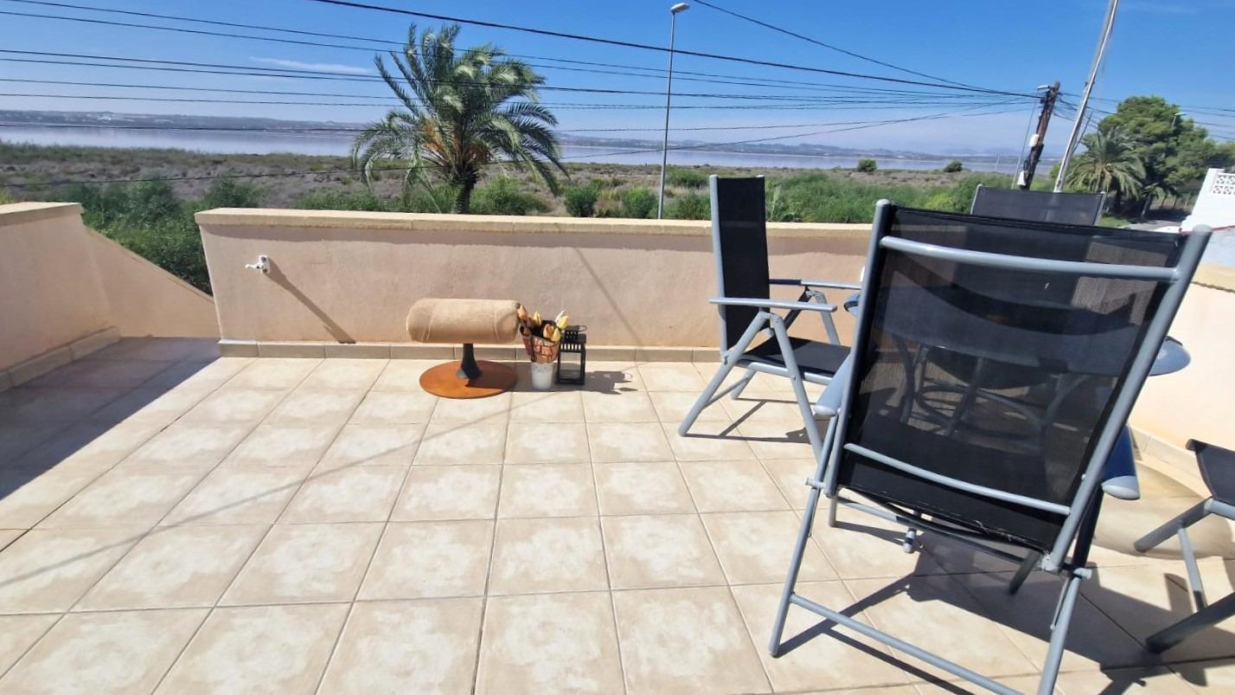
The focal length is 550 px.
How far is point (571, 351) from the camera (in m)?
3.205
